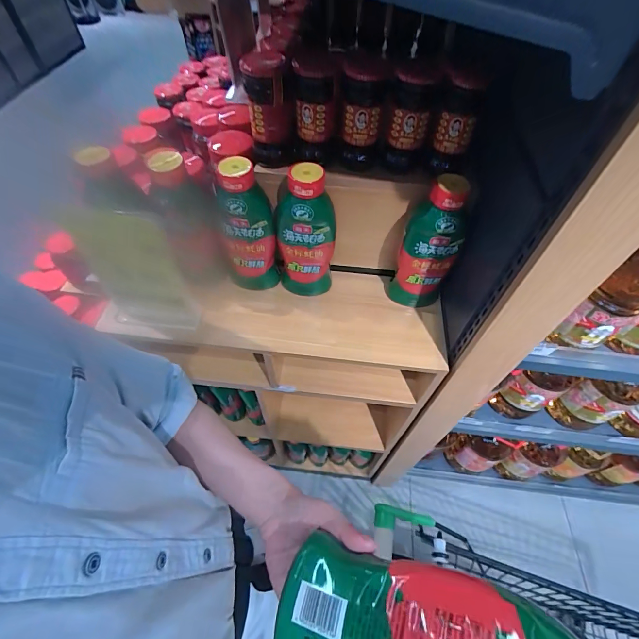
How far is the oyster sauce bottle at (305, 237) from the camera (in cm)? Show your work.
Opposite edges: (303, 161), (309, 296)
Actual size ≈ 22.5 cm
Apparent size = √((309 − 303)² + (296 − 161)²) = 135 px
Focal length ≈ 340 px
Depth = focal length × actual size / apparent size = 340 × 22.5 / 135 = 56.7 cm
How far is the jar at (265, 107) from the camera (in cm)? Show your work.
Opposite edges: (258, 49), (278, 166)
Actual size ≈ 17.1 cm
Apparent size = √((278 − 258)² + (166 − 49)²) = 119 px
Depth = focal length × actual size / apparent size = 340 × 17.1 / 119 = 48.9 cm
